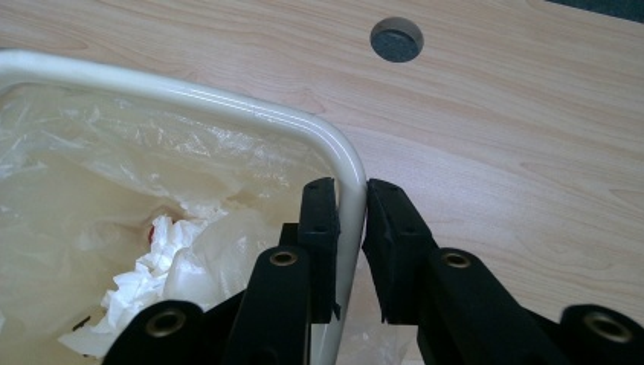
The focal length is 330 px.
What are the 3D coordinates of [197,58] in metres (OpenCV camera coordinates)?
(-0.114, -0.113, 0.303)

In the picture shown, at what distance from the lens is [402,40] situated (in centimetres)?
31.6

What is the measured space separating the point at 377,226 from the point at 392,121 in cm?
21.5

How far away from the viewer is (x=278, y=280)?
0.214ft

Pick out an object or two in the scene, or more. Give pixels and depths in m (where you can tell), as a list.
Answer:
- bin (345,164): 0.108 m
- plastic liner (113,176)

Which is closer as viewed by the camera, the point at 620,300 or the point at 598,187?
the point at 620,300

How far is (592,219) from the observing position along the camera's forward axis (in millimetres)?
270

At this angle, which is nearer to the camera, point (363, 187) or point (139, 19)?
point (363, 187)

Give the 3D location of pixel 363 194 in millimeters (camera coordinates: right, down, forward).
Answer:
(14, 4, 109)

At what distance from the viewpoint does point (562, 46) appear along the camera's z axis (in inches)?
12.23

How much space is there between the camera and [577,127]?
0.290 m

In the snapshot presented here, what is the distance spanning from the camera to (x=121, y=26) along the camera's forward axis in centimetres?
30.9

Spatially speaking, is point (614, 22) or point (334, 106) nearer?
point (334, 106)

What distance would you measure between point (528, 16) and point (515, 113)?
10.7 cm

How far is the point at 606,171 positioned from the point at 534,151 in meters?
0.061

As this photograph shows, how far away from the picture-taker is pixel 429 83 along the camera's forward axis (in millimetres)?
299

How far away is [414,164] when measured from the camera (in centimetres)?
28.0

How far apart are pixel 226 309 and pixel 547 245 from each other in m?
0.282
